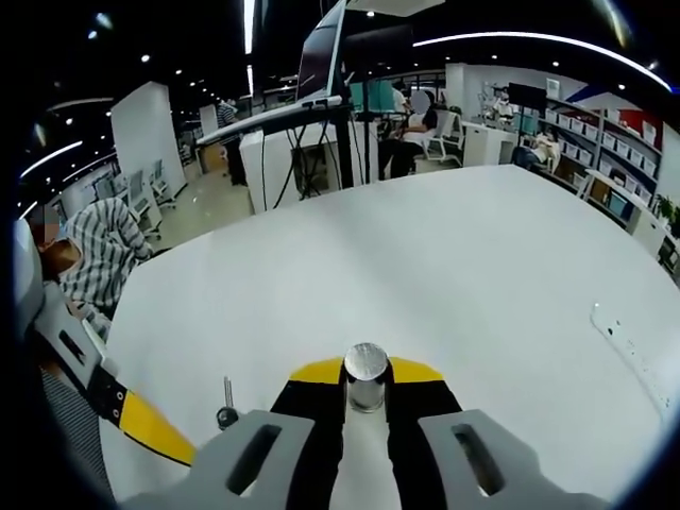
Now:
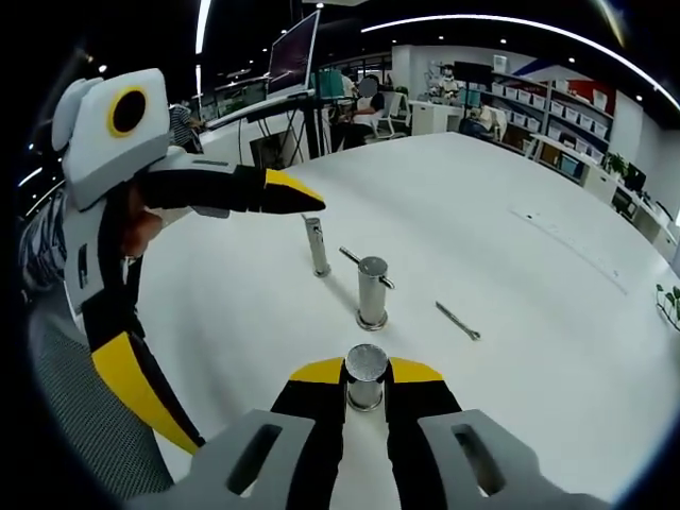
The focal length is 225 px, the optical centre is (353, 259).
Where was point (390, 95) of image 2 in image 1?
[443, 113]
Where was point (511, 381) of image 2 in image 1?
out of view
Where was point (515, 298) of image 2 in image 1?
out of view
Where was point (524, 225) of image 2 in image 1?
[600, 348]
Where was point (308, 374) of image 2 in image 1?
on the gripper
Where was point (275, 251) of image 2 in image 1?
[225, 368]
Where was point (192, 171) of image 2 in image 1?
moved
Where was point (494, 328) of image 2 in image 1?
out of view
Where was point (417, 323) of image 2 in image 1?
out of view
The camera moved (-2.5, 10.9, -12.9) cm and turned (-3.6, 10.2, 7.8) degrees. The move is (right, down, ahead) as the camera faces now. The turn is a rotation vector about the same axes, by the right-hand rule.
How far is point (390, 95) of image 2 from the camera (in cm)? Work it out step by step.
Same point in image 1: (443, 113)
Lens distortion: too large to triangulate
Depth by eye ≈ 224.0 cm
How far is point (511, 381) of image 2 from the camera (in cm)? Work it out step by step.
Same point in image 1: out of view, so can't triangulate
Depth by eye ≈ 13.1 cm
